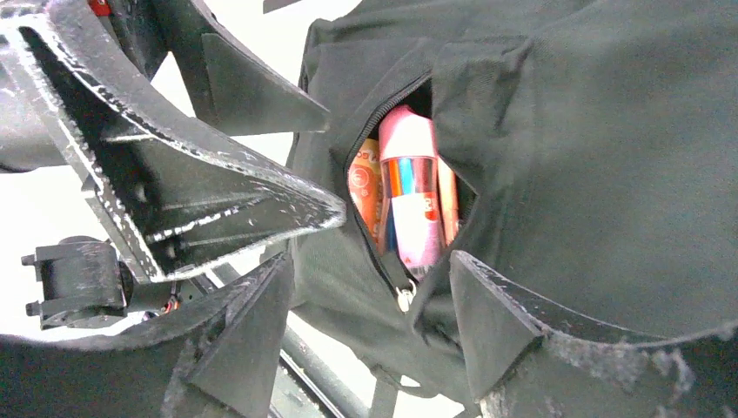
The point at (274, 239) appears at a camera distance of 165 millimeters.
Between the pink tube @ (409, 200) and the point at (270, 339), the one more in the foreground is the point at (270, 339).
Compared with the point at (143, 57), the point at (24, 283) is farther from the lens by 180 millimeters.
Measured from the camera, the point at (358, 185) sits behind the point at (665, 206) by 81 millimeters.
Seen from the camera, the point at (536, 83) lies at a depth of 229 millimeters.
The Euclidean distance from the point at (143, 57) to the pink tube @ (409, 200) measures 169 millimeters.
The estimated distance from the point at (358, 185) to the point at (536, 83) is 136 millimeters.
